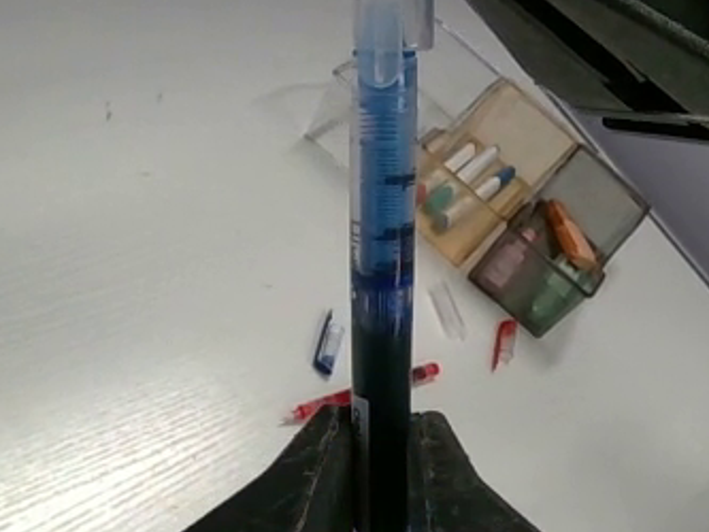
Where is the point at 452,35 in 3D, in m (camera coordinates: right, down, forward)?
(0.095, -0.220, 0.814)

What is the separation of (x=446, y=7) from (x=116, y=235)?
479 mm

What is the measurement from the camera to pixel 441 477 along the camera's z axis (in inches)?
4.07

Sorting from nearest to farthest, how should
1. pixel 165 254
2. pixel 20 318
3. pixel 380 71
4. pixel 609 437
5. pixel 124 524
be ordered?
pixel 380 71 < pixel 124 524 < pixel 20 318 < pixel 165 254 < pixel 609 437

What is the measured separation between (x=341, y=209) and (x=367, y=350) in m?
0.481

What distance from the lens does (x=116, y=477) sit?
413mm

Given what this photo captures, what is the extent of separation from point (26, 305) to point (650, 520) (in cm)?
42.1

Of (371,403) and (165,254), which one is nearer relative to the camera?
(371,403)

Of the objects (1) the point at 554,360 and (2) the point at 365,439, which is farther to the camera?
(1) the point at 554,360

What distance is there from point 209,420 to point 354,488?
1.102 ft

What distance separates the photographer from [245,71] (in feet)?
2.138

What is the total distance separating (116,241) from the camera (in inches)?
19.78

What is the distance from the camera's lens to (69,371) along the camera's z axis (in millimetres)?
438

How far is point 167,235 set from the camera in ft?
1.709

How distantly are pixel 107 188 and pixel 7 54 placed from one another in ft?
0.381

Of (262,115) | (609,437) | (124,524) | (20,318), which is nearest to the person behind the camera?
(124,524)

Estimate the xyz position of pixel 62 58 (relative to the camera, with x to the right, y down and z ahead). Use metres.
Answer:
(-0.191, -0.135, 0.574)

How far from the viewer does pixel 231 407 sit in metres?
0.466

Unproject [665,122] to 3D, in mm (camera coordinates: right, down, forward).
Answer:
(59, -27, 157)

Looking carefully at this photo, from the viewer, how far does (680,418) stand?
0.633m

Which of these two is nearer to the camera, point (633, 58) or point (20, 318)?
point (633, 58)

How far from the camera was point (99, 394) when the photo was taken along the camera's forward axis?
438 mm

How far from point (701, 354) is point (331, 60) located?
0.402 metres
